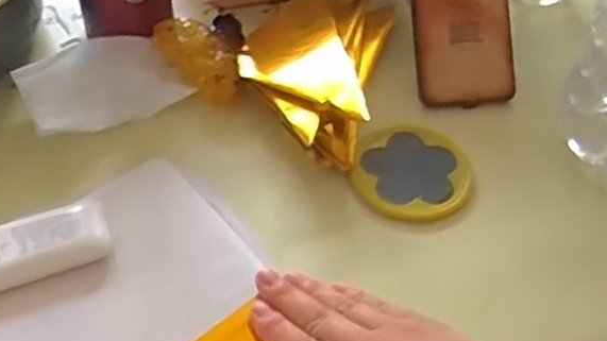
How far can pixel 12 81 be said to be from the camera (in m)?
0.536

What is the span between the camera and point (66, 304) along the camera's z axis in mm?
433

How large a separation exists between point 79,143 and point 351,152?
0.183 meters

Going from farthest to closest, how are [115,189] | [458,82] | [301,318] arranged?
[458,82] → [115,189] → [301,318]

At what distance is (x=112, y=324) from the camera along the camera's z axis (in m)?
0.427

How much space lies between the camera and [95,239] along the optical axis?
45.5 cm

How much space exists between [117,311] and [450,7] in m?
0.318

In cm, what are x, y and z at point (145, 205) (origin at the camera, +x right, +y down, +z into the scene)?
(-9.9, 2.2, 48.1)

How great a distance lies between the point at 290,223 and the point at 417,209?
0.083 metres

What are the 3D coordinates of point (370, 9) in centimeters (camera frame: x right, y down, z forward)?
(5.5, -13.2, 60.2)

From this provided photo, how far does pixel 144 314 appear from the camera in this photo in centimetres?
43.1

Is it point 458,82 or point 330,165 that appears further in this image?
point 458,82

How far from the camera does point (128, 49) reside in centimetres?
55.7

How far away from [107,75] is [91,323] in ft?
0.633

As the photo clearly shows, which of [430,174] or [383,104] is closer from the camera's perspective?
[430,174]

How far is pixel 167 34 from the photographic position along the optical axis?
561mm

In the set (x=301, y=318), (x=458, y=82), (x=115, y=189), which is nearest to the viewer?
(x=301, y=318)

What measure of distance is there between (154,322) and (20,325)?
0.232 ft

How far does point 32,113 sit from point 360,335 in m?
0.275

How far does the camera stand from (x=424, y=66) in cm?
55.7

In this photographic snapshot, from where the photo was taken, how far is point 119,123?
52.8 cm

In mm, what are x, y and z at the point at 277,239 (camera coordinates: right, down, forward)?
(-15, 43, 471)

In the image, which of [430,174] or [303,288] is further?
[430,174]
